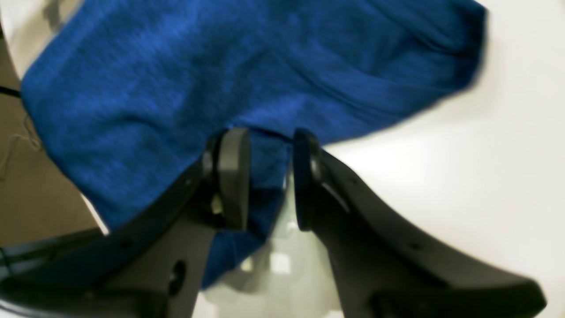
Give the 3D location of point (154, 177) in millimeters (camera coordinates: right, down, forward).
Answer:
(-77, 11, 145)

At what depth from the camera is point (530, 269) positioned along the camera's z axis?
0.12 m

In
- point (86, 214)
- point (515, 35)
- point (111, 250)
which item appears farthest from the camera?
point (86, 214)

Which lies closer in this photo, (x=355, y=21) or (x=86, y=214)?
(x=355, y=21)

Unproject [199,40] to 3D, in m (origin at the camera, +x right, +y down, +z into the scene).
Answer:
(-0.051, -0.072, 0.147)

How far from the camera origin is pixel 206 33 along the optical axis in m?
0.15

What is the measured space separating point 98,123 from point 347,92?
0.16 meters

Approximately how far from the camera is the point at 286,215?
0.453ft

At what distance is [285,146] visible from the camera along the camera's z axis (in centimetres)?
13.3

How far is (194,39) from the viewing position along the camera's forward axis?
147 millimetres

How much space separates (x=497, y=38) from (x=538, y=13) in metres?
0.03

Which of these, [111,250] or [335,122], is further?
[335,122]

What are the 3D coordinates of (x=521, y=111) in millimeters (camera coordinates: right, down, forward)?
(126, -25, 125)

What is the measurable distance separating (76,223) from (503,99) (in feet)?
4.48

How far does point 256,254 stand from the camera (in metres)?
0.14

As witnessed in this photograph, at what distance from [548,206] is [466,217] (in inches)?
1.52

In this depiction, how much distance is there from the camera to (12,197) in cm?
110.3

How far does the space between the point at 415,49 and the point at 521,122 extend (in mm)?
67

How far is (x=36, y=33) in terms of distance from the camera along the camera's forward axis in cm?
19.0

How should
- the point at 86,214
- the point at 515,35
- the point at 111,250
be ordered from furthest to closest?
the point at 86,214 > the point at 515,35 > the point at 111,250

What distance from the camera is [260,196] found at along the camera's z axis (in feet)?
0.43

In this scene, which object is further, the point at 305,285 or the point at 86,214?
the point at 86,214

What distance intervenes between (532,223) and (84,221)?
1.33m
